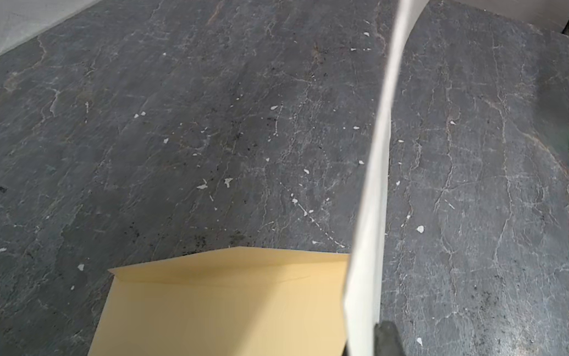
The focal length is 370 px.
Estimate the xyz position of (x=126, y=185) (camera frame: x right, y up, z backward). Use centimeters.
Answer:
(-14.9, -0.3, -41.6)

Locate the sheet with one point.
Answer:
(388, 113)

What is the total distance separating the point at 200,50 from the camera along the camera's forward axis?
539mm

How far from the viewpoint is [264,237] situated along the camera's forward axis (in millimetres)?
369

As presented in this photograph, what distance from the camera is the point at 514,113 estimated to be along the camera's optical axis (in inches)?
17.19

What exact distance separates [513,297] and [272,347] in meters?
0.215

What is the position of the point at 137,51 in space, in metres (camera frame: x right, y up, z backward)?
(-0.189, 0.161, -0.541)

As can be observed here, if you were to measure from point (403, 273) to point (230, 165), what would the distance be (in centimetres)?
21.0

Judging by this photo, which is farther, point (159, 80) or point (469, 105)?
point (159, 80)

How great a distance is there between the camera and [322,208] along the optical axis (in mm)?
380

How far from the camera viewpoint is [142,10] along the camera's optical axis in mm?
601

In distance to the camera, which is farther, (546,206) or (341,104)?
(341,104)

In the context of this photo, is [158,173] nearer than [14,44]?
Yes

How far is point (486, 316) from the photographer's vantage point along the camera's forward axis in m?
0.305

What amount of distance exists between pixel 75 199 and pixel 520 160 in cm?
47.4

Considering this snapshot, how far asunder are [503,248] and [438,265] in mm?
71

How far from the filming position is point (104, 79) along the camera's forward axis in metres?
0.511

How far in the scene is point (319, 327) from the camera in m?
0.317
